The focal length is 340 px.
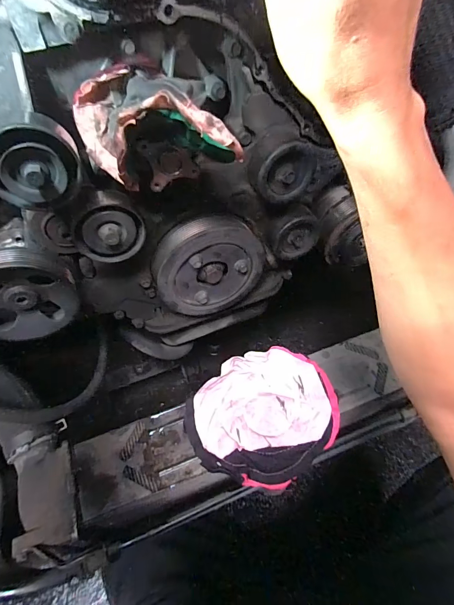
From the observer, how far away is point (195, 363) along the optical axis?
1013 millimetres

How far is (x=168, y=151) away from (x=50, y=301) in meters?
0.24

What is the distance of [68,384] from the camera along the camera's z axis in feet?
1.75

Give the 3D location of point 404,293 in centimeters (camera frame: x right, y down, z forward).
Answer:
(12.1, -0.6, 23.4)

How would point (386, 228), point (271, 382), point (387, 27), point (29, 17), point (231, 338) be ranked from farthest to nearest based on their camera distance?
point (231, 338) → point (271, 382) → point (29, 17) → point (386, 228) → point (387, 27)

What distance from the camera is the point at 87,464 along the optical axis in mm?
412

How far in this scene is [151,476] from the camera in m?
0.40

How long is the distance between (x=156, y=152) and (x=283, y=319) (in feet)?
2.69

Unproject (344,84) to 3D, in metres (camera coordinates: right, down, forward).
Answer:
(0.060, -0.111, 0.174)

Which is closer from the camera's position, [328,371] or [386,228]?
[386,228]

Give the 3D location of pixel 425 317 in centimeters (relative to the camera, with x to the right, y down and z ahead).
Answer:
(13.5, 1.0, 23.3)

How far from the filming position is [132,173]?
0.32m

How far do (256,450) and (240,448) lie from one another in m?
0.02

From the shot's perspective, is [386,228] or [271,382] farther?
[271,382]

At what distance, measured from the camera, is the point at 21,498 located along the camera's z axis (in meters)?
0.42

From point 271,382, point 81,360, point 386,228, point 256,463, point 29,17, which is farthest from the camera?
point 81,360

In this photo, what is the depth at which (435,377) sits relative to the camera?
25.7 centimetres

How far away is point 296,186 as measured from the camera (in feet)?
1.37

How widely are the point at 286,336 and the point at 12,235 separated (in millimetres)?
817

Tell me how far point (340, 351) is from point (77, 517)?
0.39 meters

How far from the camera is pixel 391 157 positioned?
18.9 centimetres

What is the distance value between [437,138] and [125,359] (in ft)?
2.33

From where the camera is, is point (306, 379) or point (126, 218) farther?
point (306, 379)
